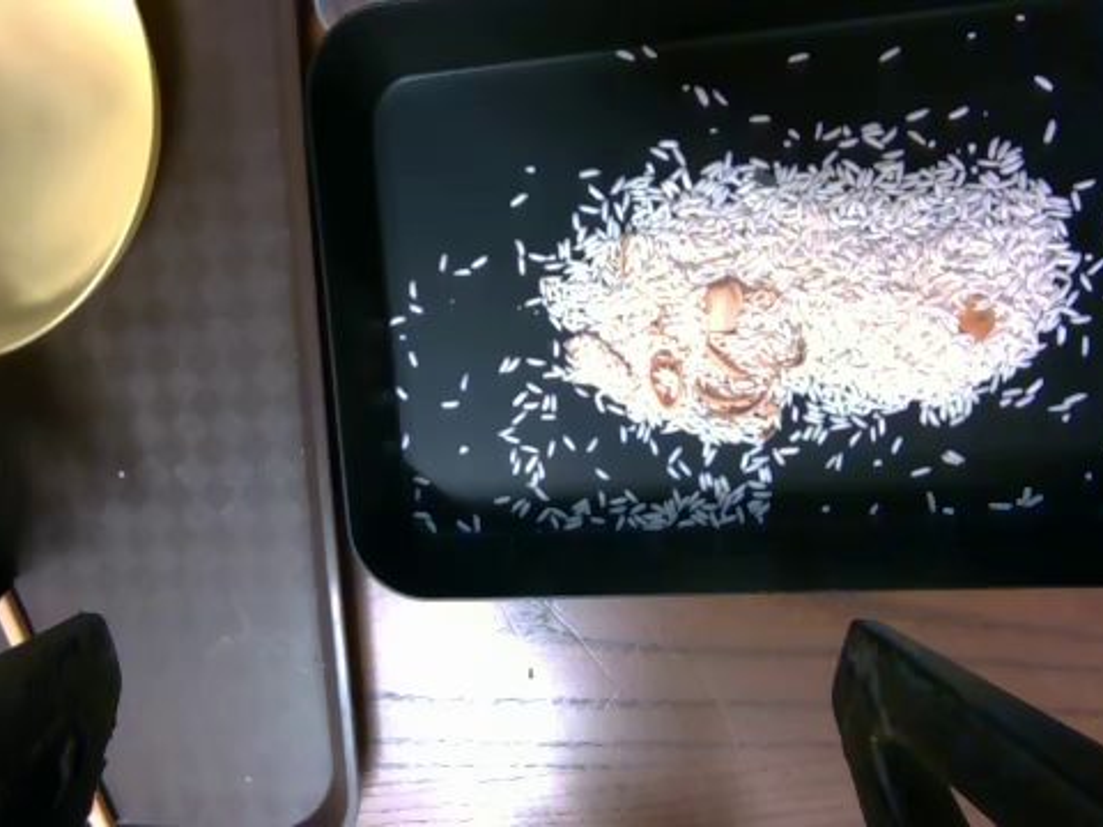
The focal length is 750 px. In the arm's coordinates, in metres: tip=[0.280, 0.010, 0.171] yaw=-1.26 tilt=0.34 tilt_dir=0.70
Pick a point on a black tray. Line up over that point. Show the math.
Black tray: pixel (465, 90)
Where the gripper would land: (535, 451)
Offset right in the picture ≈ -0.025 m
Offset up in the picture ≈ 0.127 m
Picture right, in the arm's axes = (cos(yaw), sin(yaw)) = (cos(-1.26), sin(-1.26)) = (0.306, -0.952)
Picture up, in the arm's axes = (-sin(yaw), cos(yaw)) = (0.952, 0.306)
Move = offset right * picture right + offset up * picture up = -0.025 * (0.306, -0.952) + 0.127 * (0.952, 0.306) = (0.113, 0.063) m
Target = tip + move = (0.280, 0.010) + (0.113, 0.063) = (0.393, 0.073) m
Distance to move = sqrt(0.113^2 + 0.063^2) = 0.129 m
Lined up before moving (within 0.02 m)? 0.129 >= 0.02, so no
